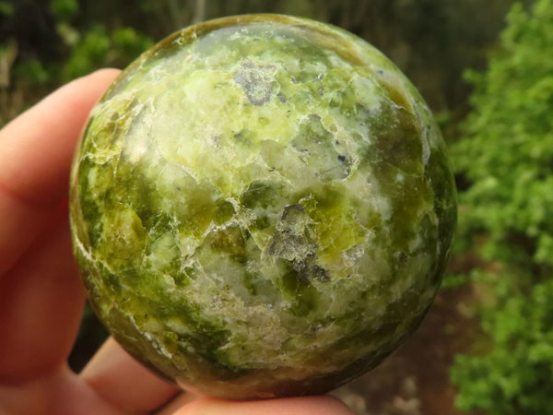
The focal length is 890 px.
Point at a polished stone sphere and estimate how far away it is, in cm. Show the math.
Position in the image: (261, 208)
Edges: (153, 369), (369, 45)
Size in the image = √((369 - 153)² + (369 - 45)²) = 389 px
Real size ≈ 5.8 cm
Depth = focal length · real size / size in the image = 890 · 5.8 / 389 = 13.3 cm
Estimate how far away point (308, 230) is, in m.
0.129
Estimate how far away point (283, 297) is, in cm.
13.0
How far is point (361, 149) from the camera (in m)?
0.132
